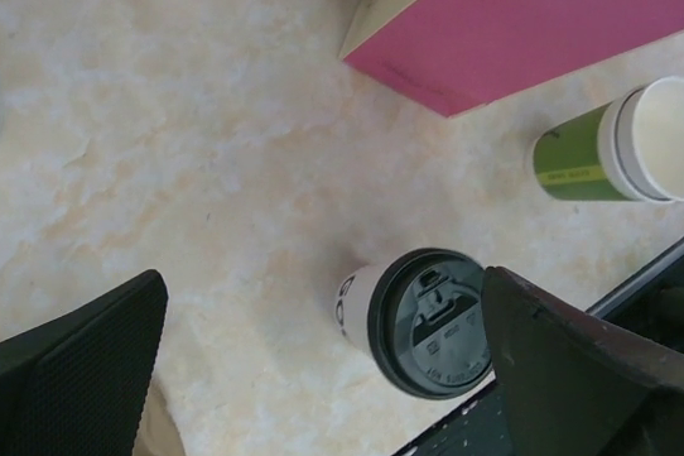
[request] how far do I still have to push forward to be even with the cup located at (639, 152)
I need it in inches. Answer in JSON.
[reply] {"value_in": 7.2}
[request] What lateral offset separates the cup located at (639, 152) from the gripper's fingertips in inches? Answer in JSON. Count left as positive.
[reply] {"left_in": -8.3}
